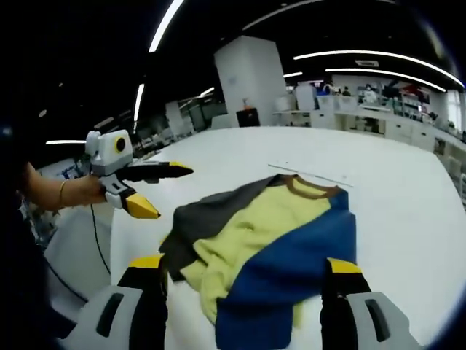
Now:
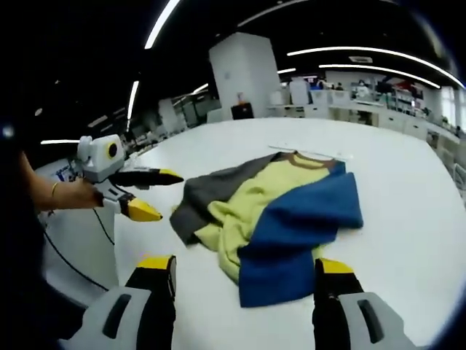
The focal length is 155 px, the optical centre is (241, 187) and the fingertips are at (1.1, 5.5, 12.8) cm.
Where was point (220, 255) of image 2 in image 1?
[202, 298]
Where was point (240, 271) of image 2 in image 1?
[216, 323]
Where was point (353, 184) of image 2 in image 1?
[353, 228]
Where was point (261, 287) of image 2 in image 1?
[237, 340]
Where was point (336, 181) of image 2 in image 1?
[336, 222]
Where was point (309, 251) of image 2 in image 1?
[290, 307]
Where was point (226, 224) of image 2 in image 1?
[210, 266]
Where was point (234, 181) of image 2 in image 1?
[226, 211]
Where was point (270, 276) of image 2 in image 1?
[248, 330]
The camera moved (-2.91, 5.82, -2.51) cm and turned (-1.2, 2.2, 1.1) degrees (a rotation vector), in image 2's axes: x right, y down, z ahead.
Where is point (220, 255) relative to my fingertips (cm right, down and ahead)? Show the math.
In image 1: (202, 298)
Lens distortion: too large to triangulate
Estimated depth ≈ 18.0 cm
Right of the camera ≈ -2.5 cm
Down from the camera ≈ 8.5 cm
From the fingertips = (right, down, depth) - fingertips = (-2.5, 8.5, 18.0) - (1.1, 5.5, 12.8) = (-3.6, 3.0, 5.2) cm
Between the fingers? no
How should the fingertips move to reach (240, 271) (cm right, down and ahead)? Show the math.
In image 1: (216, 323)
Lens distortion: too large to triangulate
Estimated depth ≈ 15.2 cm
Right of the camera ≈ -0.1 cm
Down from the camera ≈ 9.2 cm
From the fingertips = (right, down, depth) - fingertips = (-0.1, 9.2, 15.2) - (1.1, 5.5, 12.8) = (-1.2, 3.7, 2.4) cm
Between the fingers? no
